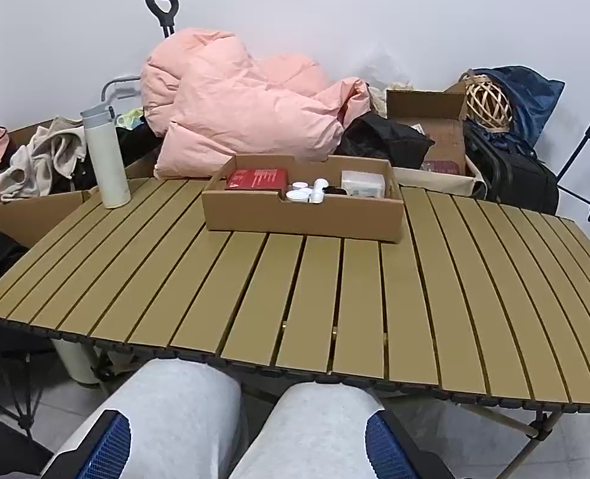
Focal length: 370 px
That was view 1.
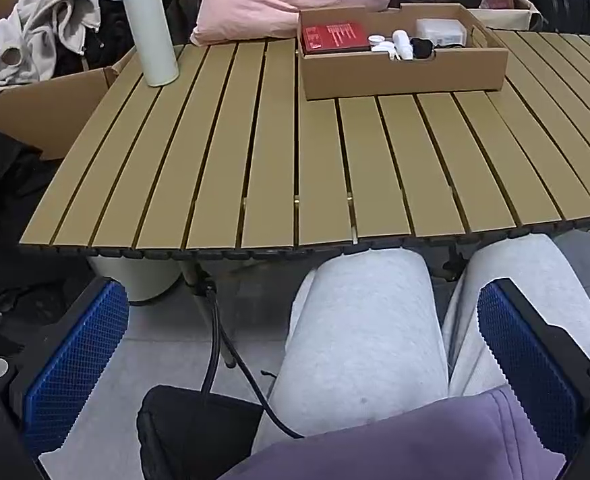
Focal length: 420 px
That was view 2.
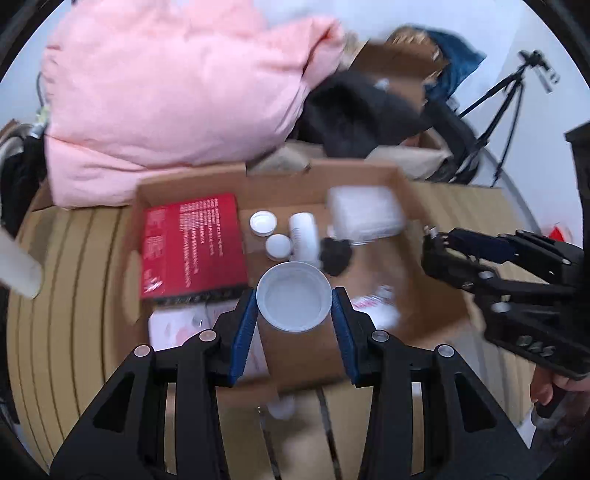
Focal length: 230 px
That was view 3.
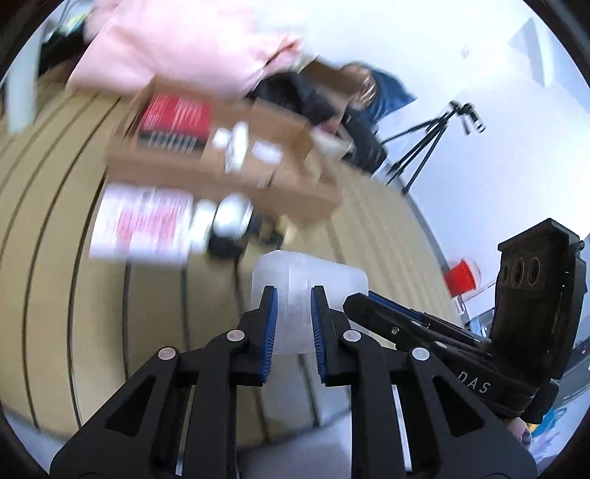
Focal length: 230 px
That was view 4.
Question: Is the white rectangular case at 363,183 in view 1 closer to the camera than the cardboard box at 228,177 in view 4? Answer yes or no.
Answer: No

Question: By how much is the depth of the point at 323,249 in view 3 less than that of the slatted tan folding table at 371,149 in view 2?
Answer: 10.1 inches

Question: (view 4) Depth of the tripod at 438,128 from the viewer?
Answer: 34.3 inches

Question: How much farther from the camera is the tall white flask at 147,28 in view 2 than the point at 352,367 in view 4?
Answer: 18.3 inches

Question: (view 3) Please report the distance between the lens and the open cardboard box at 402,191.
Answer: 9.6 inches

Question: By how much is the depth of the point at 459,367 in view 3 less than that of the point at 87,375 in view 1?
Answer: 29.7 inches

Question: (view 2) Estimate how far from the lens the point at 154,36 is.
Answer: 21.4 inches

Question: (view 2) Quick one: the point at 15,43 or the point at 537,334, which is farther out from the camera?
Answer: The point at 15,43

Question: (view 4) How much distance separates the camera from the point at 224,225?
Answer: 9.5 inches

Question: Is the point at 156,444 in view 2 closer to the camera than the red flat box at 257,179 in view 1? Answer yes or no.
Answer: Yes

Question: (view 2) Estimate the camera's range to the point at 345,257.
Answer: 15.6 inches

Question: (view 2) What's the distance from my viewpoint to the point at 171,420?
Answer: 11.0 inches

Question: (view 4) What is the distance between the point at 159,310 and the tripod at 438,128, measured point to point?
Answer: 49.6 inches

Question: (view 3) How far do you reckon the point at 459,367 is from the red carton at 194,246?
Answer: 8.0 inches

